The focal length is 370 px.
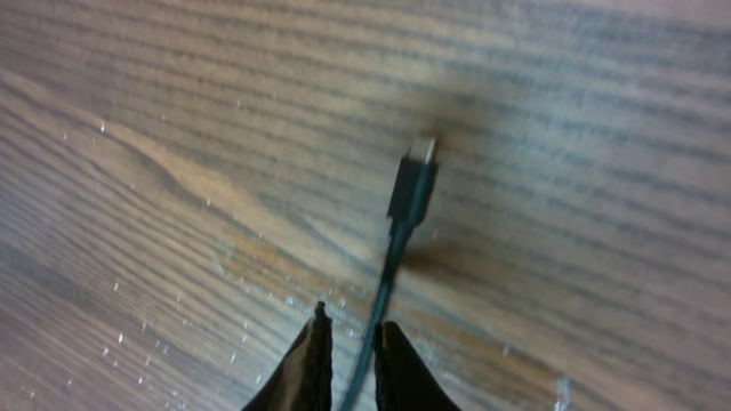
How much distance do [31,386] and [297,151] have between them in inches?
6.82

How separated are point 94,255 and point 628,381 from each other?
20.3 cm

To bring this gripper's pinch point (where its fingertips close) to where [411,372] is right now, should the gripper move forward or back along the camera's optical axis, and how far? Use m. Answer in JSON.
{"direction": "back", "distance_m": 0.029}

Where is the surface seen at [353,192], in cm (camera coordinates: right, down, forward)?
(-0.3, -0.4, 12.6)

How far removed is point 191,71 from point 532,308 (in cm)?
14.4

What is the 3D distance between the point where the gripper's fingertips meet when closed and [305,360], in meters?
0.028

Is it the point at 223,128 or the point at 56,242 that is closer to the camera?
the point at 223,128

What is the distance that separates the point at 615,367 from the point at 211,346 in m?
0.142

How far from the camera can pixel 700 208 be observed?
104 mm

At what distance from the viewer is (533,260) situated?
115mm

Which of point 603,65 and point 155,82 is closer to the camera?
point 603,65

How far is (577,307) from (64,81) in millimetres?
208

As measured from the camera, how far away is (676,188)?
105 millimetres

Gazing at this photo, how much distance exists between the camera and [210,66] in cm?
13.4

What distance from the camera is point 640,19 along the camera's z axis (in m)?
0.102

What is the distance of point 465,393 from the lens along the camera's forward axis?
125 millimetres

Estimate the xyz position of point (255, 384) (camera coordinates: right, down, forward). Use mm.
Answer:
(-42, 70, 144)

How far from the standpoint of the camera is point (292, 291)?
136mm

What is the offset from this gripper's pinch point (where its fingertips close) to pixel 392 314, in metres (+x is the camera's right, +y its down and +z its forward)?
(0.011, 0.003, 0.033)

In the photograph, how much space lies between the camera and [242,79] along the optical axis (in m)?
0.131

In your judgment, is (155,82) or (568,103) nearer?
(568,103)

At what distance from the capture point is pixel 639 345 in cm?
11.1

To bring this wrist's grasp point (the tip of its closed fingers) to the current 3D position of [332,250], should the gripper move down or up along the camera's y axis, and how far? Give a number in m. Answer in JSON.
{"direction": "up", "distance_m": 0.018}

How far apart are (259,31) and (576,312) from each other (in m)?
0.139

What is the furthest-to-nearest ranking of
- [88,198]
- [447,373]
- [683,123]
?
[88,198]
[447,373]
[683,123]

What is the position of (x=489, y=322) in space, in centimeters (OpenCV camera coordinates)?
(4.1, 3.9, 12.1)

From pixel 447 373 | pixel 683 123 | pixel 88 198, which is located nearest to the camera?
pixel 683 123
